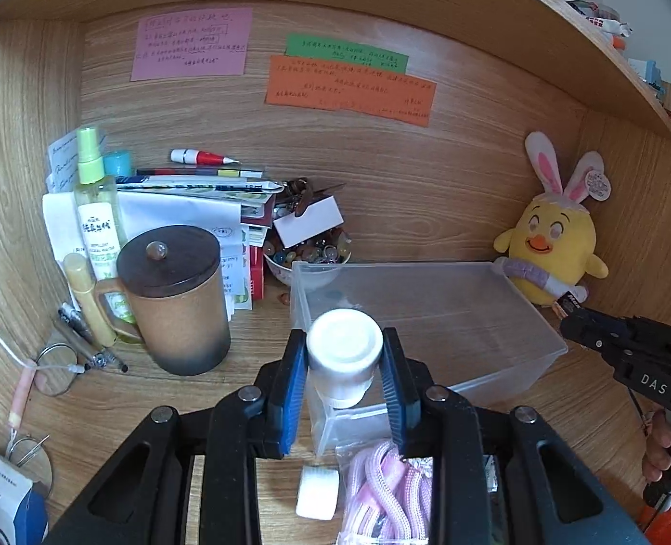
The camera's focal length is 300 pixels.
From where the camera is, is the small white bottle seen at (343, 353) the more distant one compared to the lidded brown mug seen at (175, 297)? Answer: no
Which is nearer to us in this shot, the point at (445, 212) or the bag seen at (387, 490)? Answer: the bag seen at (387, 490)
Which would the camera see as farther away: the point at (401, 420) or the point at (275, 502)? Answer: the point at (275, 502)
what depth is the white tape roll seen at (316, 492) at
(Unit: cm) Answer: 15.2 centimeters
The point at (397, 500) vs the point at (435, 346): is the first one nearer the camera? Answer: yes
